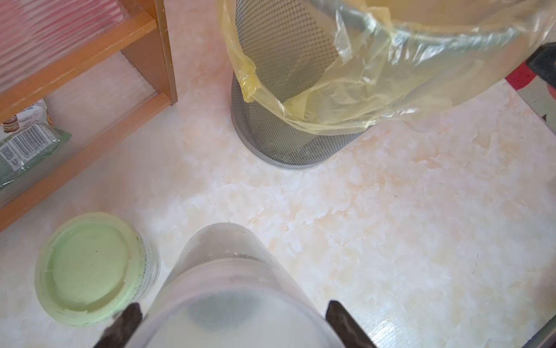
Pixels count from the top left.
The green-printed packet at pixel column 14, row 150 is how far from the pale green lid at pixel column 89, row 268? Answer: Approximately 21.1 cm
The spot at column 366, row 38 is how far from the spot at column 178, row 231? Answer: Approximately 29.8 cm
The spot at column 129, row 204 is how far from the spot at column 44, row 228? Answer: Approximately 10.5 cm
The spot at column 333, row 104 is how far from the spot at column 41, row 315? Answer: Approximately 37.4 cm
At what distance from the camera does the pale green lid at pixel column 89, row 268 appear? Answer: Approximately 19.7 cm
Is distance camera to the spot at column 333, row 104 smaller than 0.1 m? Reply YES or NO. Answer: NO
